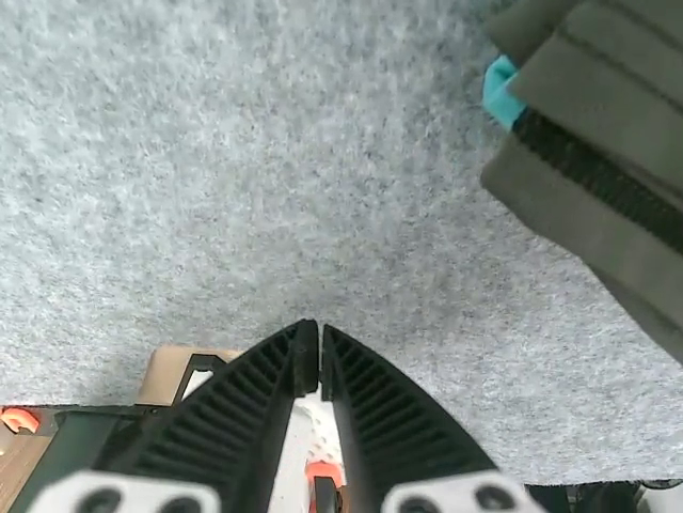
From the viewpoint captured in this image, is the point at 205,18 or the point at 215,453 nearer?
the point at 215,453

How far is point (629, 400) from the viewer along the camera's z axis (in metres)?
0.221

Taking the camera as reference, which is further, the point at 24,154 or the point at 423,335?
the point at 423,335

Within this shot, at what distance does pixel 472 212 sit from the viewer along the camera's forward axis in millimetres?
166

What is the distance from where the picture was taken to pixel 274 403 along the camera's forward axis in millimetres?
103

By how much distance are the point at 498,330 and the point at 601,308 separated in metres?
0.039

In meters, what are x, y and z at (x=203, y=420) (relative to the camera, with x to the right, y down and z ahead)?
(-0.028, 0.031, 0.092)

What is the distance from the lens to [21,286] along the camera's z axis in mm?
223

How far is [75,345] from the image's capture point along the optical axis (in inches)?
9.80

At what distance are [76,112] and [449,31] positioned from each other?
12.3cm

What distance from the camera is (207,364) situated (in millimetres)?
245

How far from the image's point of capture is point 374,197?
0.548 feet

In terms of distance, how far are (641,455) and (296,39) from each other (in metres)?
0.258

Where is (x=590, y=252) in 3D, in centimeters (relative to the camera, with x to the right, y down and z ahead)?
(4.9, -0.1, 9.9)

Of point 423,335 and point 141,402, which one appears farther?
point 141,402

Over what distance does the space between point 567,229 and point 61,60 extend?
15.4 centimetres

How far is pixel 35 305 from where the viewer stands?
231mm
